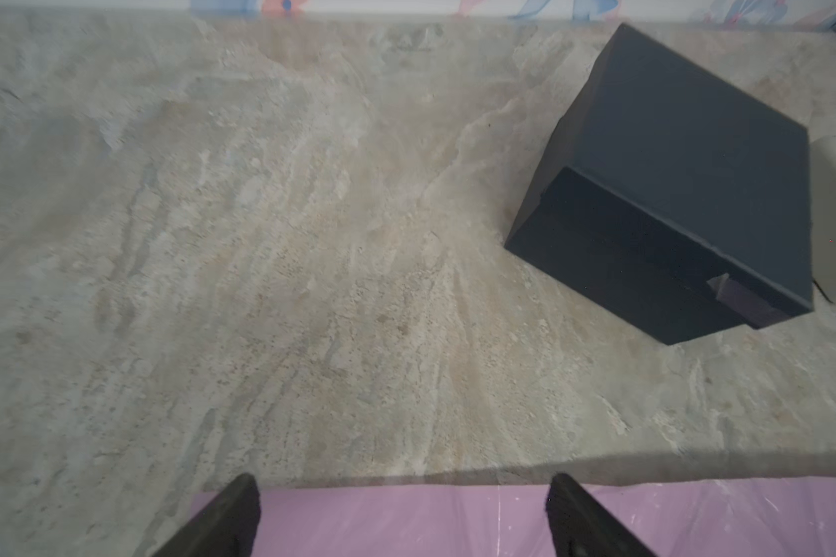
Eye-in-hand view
Q: Give me the fingertip distance to the lilac paper at (801,532).
A: Roughly 0.250 m
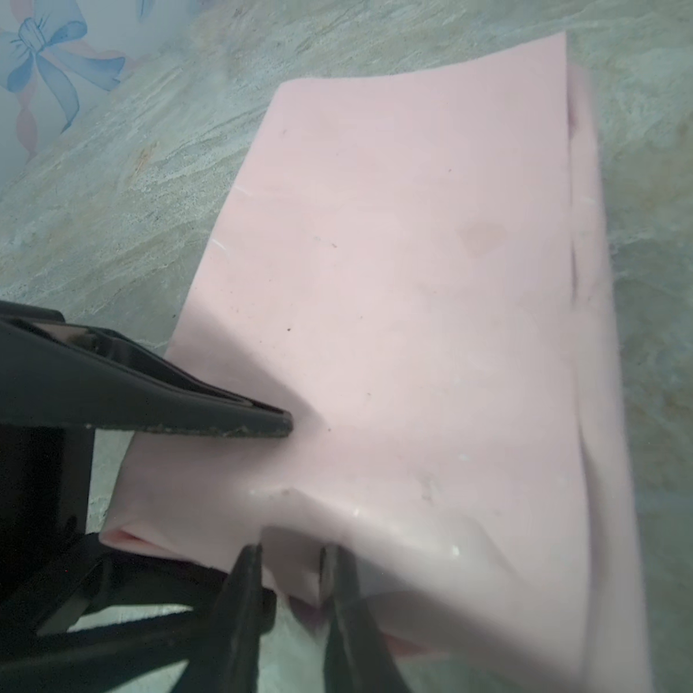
Q: Give me the fingertip distance to the paper at (398,304).
A: Roughly 0.077 m
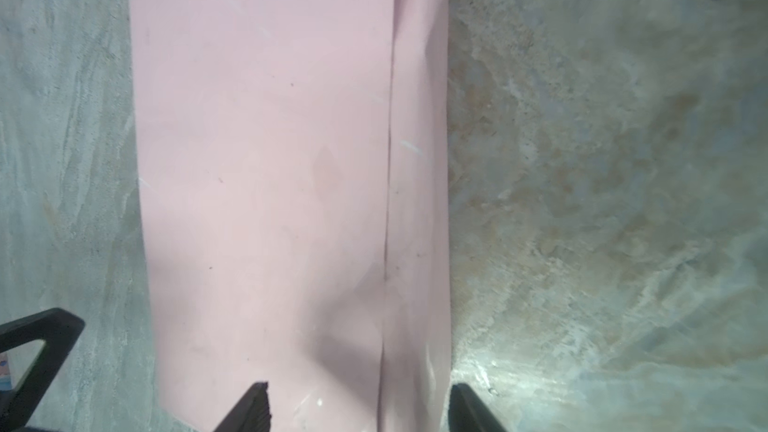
Q: Give me the fingertip distance to the paper at (287,39).
A: Roughly 0.116 m
